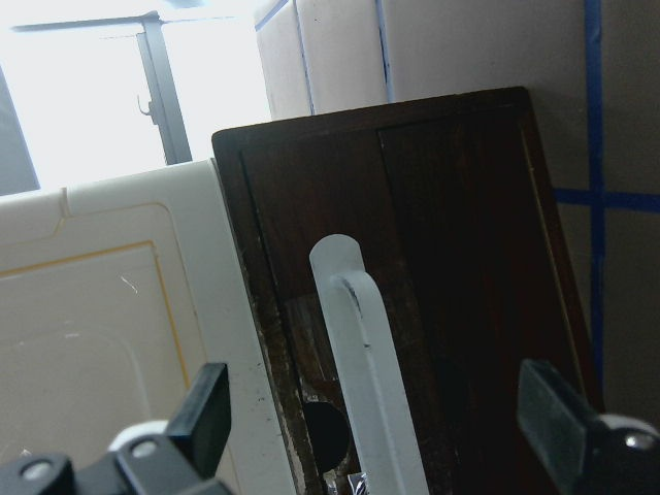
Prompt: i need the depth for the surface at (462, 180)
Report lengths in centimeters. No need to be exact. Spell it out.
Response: twenty-nine centimetres

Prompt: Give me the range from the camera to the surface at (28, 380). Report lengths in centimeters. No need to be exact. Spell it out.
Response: twenty-two centimetres

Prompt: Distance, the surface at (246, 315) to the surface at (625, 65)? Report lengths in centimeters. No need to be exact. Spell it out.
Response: twenty-four centimetres

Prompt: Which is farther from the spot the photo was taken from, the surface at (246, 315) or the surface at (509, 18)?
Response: the surface at (509, 18)

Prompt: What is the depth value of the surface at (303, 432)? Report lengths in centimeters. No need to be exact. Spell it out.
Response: twenty-five centimetres

